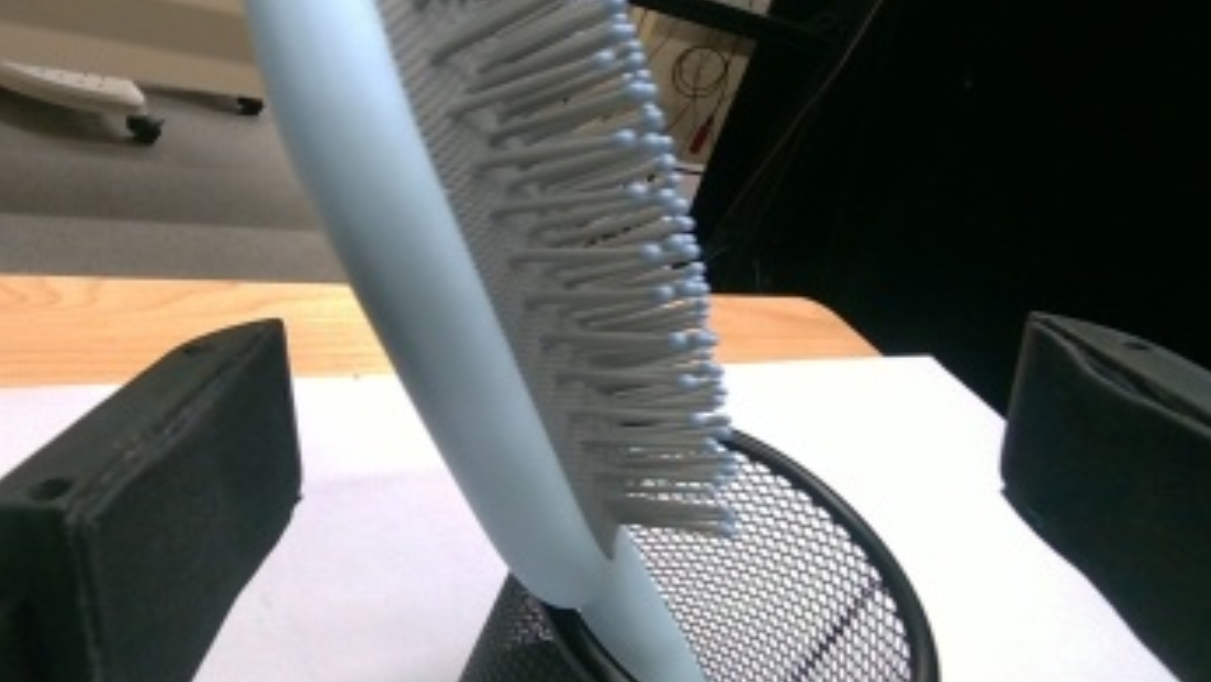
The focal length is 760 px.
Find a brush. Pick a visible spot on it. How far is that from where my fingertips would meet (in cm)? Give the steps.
Where the fingertips would meet: at (637, 351), depth ≈ 11.4 cm
Brush: at (453, 68), depth ≈ 7.8 cm
Forward = object depth − fingertip depth = 7.8 − 11.4 = -3.6 cm
Right of the fingertips ≈ -2.2 cm
Down from the fingertips ≈ -3.1 cm
Total distance = √(forward² + right² + down²) = √((-3.6)² + (-2.2)² + (-3.1)²) = 5.2 cm
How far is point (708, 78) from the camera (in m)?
1.603
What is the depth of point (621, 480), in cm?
10.4
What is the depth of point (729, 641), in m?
0.191
